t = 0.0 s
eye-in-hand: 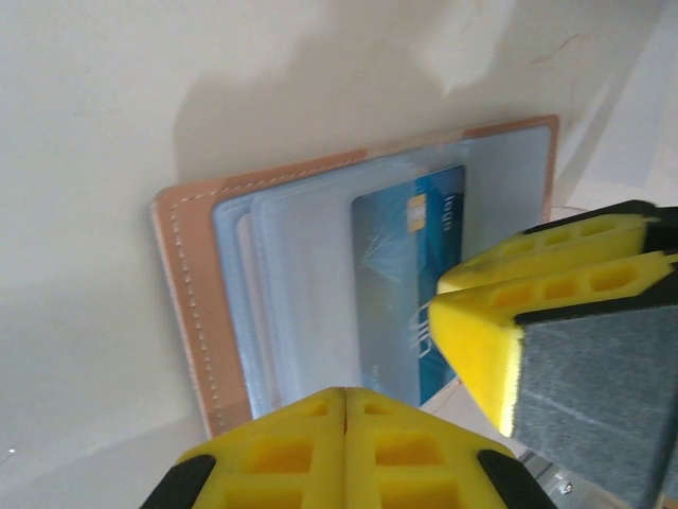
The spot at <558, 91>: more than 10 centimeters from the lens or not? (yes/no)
yes
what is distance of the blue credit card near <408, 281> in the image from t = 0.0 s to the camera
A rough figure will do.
13 centimeters
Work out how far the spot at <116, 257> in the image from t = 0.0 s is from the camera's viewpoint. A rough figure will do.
9 centimeters
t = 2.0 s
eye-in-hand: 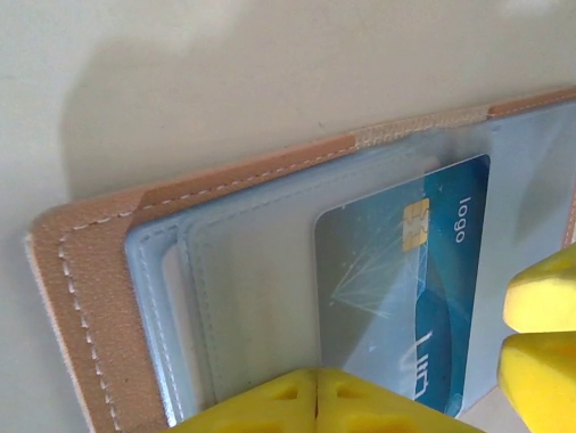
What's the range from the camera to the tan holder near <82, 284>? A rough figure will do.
6 centimeters
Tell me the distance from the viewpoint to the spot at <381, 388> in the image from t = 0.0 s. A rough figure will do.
13 centimeters
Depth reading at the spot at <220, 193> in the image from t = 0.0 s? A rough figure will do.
9 centimeters
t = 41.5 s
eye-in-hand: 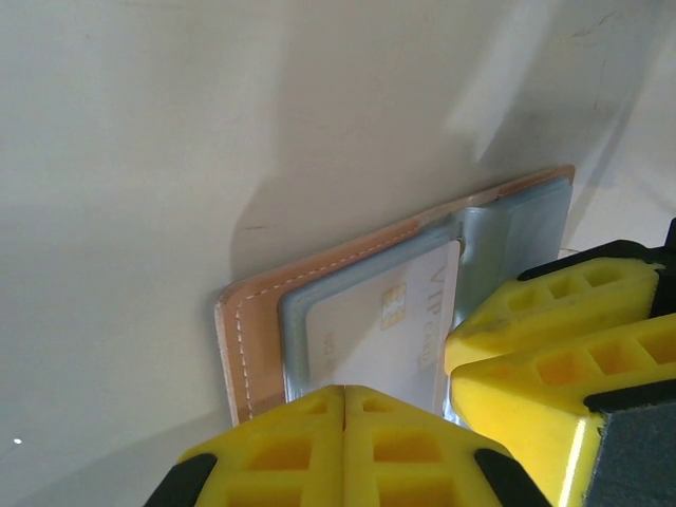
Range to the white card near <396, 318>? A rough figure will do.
11 centimeters
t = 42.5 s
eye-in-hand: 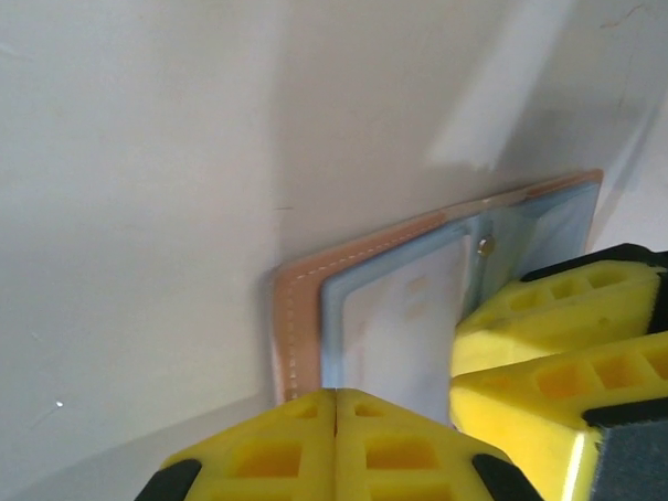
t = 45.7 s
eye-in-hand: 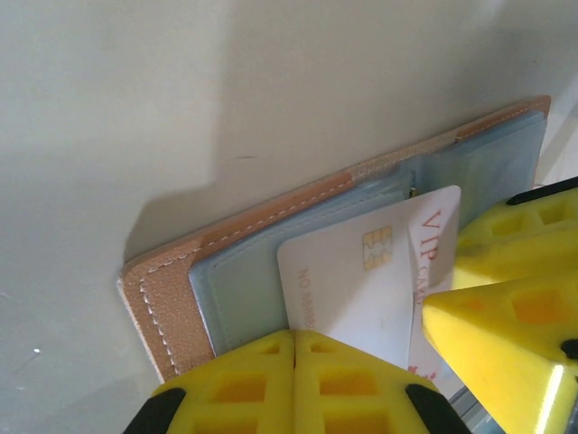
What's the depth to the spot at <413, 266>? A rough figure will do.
10 centimeters
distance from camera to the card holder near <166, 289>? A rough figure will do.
7 centimeters
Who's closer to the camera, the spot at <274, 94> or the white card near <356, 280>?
the spot at <274, 94>
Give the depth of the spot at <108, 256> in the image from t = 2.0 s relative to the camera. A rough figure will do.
7 centimeters
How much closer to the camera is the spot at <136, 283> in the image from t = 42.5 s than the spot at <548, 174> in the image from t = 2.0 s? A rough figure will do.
6 centimeters
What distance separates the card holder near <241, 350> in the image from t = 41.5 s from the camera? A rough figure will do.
8 centimeters
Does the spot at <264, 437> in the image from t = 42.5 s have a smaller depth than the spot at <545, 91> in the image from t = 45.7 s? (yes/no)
yes
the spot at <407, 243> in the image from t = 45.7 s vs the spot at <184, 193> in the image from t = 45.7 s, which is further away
the spot at <407, 243> in the image from t = 45.7 s
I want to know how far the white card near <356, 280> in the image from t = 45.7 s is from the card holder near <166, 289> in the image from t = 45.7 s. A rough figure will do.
5 centimeters
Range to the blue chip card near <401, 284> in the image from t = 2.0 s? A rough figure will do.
10 centimeters
